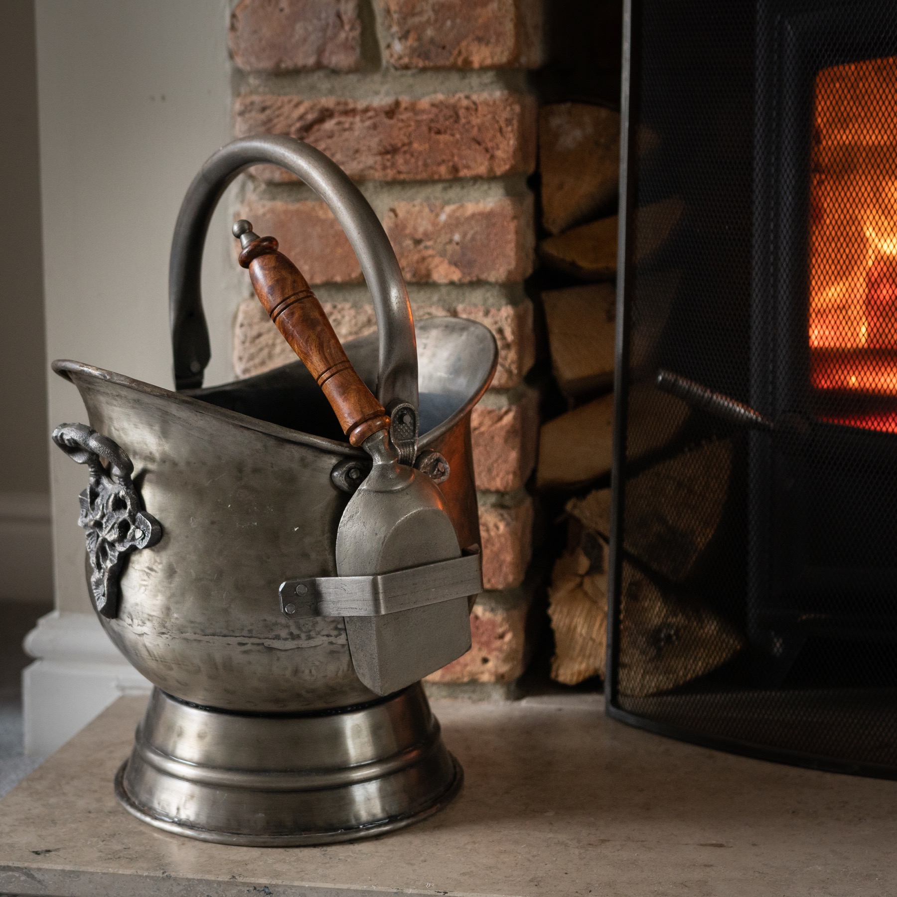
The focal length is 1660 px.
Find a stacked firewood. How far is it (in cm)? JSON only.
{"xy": [653, 425], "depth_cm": 118.7}
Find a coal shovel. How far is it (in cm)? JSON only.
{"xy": [380, 515], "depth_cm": 94.1}
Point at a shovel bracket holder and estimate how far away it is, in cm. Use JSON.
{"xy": [384, 588], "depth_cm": 94.0}
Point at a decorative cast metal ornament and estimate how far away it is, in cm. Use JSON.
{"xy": [107, 510], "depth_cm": 99.2}
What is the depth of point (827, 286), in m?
1.121
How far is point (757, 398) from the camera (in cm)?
114.8
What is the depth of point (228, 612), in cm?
97.6
